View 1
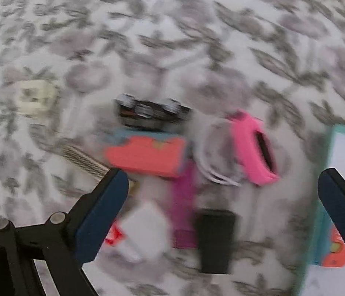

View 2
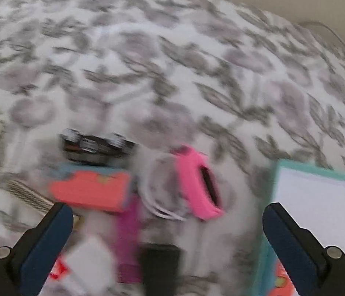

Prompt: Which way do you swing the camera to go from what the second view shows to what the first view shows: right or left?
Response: left

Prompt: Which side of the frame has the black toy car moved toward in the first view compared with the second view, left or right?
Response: right

